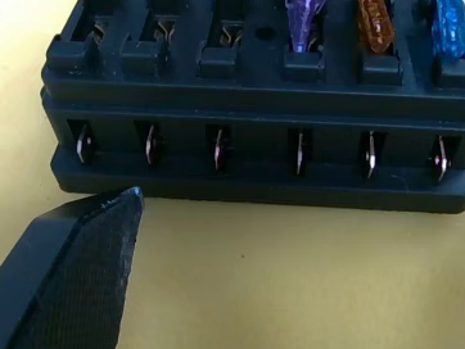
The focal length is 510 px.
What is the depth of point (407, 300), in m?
0.103
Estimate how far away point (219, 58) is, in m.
0.099
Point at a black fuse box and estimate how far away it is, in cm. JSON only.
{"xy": [267, 116], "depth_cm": 10.2}
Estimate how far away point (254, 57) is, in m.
0.103
